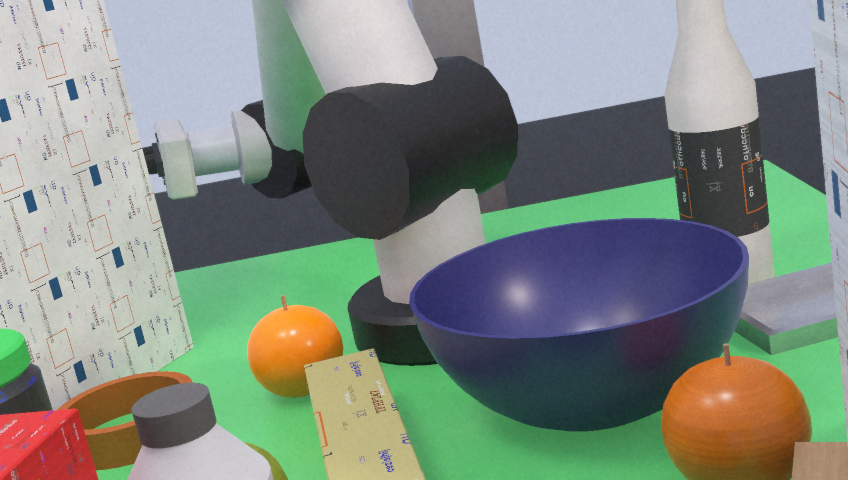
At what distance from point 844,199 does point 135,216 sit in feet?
1.829

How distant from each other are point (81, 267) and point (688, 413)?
0.443 m

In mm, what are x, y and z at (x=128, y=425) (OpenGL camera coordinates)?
(-179, -113, -677)

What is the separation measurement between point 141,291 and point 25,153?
0.140 meters

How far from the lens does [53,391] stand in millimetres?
740

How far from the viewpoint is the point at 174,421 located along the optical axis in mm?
417

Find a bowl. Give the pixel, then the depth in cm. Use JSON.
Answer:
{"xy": [579, 298], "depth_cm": 71.4}

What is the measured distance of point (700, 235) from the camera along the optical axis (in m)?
0.666

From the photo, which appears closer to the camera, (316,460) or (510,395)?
(510,395)

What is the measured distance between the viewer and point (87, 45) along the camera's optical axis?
2.539ft

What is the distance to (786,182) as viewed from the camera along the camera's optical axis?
99.4 cm

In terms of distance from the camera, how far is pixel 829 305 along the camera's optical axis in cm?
70.8

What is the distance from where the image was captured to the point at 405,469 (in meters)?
0.530

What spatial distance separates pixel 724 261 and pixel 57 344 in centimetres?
43.4

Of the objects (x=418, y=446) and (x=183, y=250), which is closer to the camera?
(x=418, y=446)

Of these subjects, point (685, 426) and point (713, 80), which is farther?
point (713, 80)

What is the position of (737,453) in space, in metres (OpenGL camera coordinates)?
(0.138, -0.094, -0.490)

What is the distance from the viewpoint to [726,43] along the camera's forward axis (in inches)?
28.79
